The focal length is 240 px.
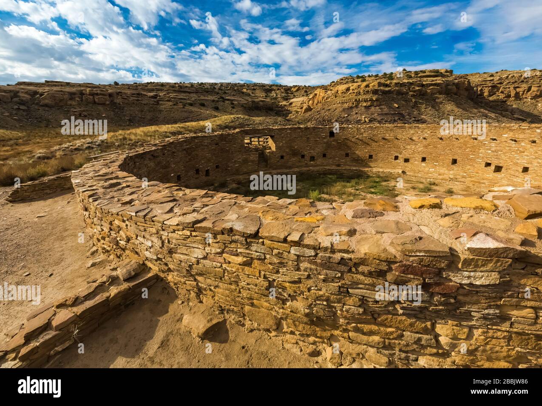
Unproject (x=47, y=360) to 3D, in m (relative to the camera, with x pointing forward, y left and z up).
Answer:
(2.93, 2.75, -1.95)

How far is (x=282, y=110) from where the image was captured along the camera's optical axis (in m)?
40.0

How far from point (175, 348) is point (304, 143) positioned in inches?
546

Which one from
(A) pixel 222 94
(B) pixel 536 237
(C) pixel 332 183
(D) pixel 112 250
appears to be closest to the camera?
(B) pixel 536 237

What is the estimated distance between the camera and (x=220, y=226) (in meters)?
3.03

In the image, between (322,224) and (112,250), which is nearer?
(322,224)

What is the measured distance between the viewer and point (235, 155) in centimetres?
1372

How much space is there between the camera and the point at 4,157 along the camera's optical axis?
45.6 ft

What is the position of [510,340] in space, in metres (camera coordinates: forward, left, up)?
(2.43, -2.50, -1.44)

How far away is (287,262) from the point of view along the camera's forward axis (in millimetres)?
2793

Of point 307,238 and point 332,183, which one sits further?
point 332,183

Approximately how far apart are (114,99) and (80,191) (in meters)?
36.9

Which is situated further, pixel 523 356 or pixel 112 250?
pixel 112 250

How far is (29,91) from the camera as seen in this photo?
3211 cm

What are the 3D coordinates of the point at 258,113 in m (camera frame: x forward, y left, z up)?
(38.46, 1.97, 14.62)

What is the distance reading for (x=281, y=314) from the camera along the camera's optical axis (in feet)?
10.1

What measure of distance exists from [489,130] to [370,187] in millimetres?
6672

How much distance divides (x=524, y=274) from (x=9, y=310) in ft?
22.3

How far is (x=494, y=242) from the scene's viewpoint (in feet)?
7.22

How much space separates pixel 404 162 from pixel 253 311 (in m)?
14.9

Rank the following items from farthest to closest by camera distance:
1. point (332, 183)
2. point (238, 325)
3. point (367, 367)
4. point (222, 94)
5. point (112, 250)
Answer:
point (222, 94) > point (332, 183) > point (112, 250) > point (238, 325) > point (367, 367)

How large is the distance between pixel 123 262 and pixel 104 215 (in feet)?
2.96

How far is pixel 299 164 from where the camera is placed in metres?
15.5
